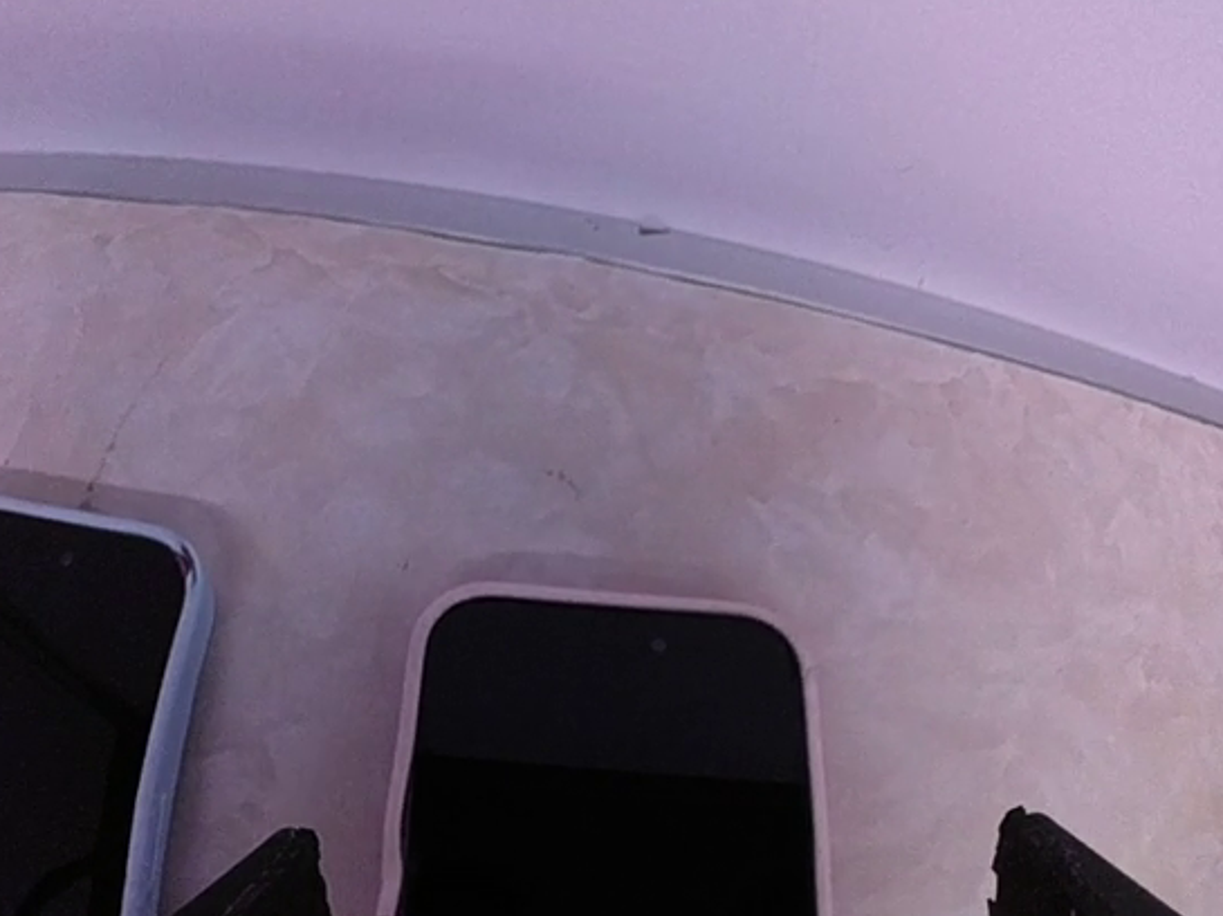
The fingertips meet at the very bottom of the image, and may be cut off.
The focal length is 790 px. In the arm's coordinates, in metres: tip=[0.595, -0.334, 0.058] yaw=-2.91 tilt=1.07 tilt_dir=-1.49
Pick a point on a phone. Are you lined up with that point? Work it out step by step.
Phone: at (600, 854)
Where the gripper would land if it went straight down: (613, 892)
Gap right in the picture ~ -0.003 m
Gap up in the picture ~ 0.006 m
Picture right, in the arm's axes = (cos(yaw), sin(yaw)) = (cos(-2.91), sin(-2.91)) = (-0.973, -0.230)
Picture up, in the arm's axes = (-sin(yaw), cos(yaw)) = (0.230, -0.973)
Move = gap right * picture right + gap up * picture up = -0.003 * (-0.973, -0.230) + 0.006 * (0.230, -0.973) = (0.004, -0.005) m
Goal = tip + move = (0.595, -0.334) + (0.004, -0.005) = (0.599, -0.339) m
Distance to move = sqrt(0.004**2 + (-0.005)**2) = 0.006 m
Lined up (within 0.02 m)? 0.006 < 0.02, so yes
